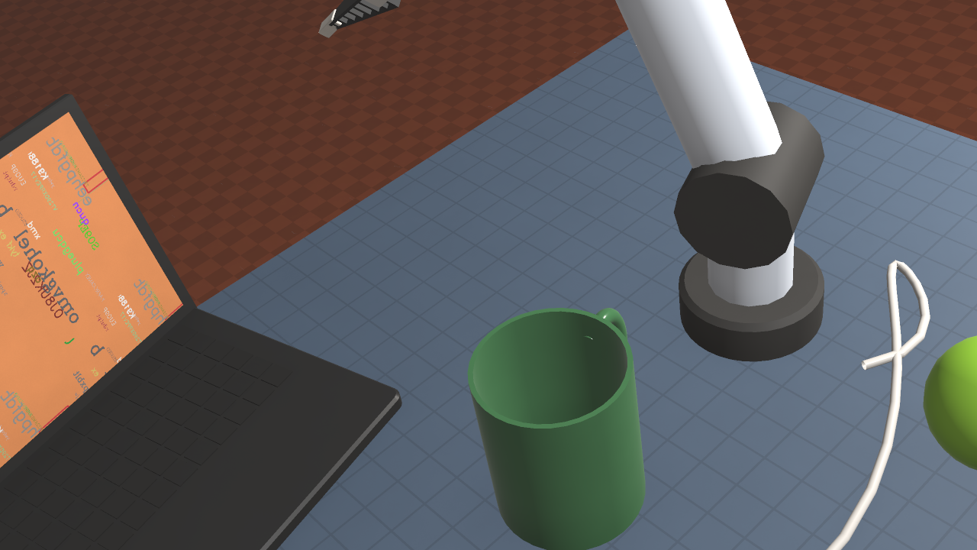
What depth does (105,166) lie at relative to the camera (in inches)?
30.62

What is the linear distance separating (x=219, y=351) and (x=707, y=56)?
1.328 ft

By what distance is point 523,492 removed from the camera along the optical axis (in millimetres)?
623

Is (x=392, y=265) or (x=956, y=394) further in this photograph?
(x=392, y=265)

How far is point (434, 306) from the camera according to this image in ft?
2.714

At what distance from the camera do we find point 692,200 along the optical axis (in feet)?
2.211

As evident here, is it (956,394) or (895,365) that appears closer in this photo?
(956,394)

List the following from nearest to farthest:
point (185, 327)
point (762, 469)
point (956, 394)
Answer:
point (956, 394), point (762, 469), point (185, 327)

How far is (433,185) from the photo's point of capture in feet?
3.092

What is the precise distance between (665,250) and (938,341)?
7.96 inches

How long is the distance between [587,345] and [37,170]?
1.249ft

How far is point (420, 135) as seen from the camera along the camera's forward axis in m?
2.452

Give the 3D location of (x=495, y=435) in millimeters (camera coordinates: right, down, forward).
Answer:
(4, 86, 603)

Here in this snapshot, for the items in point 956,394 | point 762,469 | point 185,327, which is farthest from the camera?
point 185,327

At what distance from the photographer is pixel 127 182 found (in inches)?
98.07

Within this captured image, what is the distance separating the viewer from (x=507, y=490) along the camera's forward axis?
635mm

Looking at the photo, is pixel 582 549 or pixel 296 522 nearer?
pixel 582 549

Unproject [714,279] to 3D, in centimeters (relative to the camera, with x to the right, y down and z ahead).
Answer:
(14.8, 0.3, 73.4)

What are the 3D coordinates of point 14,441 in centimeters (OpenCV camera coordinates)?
(-31.6, 11.1, 74.8)

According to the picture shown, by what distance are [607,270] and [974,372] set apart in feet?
0.934

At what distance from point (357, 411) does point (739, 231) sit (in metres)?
0.273

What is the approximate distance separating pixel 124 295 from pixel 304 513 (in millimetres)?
225

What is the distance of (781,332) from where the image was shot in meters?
0.717
